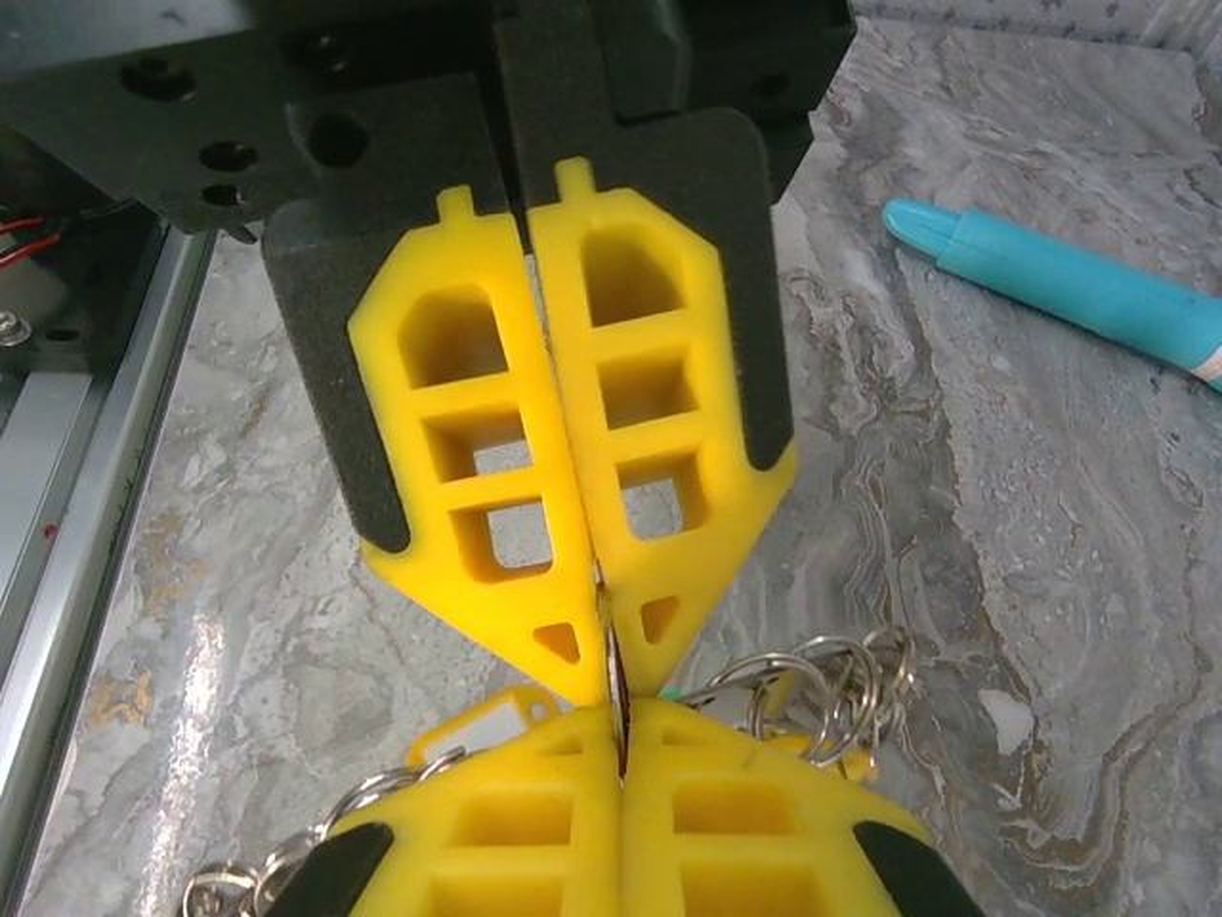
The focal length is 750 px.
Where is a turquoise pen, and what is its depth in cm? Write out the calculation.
Location: (1138, 310)
Opposite edges: (1046, 312), (1074, 247)
Span in pixels = sqrt((1074 - 1046)^2 + (312 - 247)^2) = 71 px
Actual span ≈ 3.3 cm
Distance = focal length * actual span / span in pixels = 750 * 3.3 / 71 = 34.9 cm
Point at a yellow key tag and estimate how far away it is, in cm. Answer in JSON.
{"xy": [520, 707], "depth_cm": 22.7}
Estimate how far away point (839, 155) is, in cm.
44.7
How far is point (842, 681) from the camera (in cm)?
22.4
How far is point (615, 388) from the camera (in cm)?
8.6
